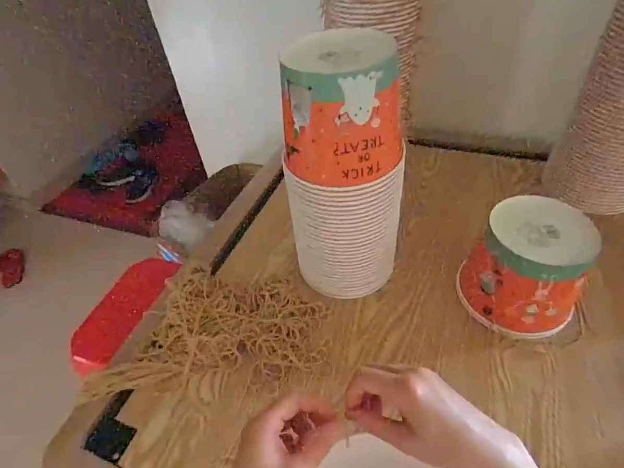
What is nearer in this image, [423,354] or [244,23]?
[423,354]

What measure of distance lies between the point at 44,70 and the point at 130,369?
0.798 metres

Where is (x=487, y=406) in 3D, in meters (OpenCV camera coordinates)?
(0.228, 0.223, 0.485)

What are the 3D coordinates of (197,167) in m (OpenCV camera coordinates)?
(-0.402, -0.234, 1.319)

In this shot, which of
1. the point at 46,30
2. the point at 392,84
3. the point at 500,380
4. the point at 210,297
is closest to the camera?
the point at 392,84

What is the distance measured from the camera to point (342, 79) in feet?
1.235

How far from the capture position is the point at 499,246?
0.500 metres

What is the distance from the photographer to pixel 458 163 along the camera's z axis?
0.838 m

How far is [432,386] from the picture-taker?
1.003ft

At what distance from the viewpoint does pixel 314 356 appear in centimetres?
54.2

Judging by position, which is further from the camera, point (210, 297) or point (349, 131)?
point (210, 297)

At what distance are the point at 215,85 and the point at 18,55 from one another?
0.515 meters

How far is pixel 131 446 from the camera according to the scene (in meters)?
0.486

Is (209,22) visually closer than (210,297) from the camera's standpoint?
No

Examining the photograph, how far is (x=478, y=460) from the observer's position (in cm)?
28.3

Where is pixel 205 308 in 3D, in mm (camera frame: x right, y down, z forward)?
(-165, 115, 579)

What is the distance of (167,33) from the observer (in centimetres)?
111.0

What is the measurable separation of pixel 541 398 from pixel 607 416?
0.071 meters

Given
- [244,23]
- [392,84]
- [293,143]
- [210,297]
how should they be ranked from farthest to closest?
1. [244,23]
2. [210,297]
3. [293,143]
4. [392,84]

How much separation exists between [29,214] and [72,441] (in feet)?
2.465

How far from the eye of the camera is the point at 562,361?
20.42 inches

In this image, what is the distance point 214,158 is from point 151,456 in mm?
1065

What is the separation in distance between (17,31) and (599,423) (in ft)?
4.161
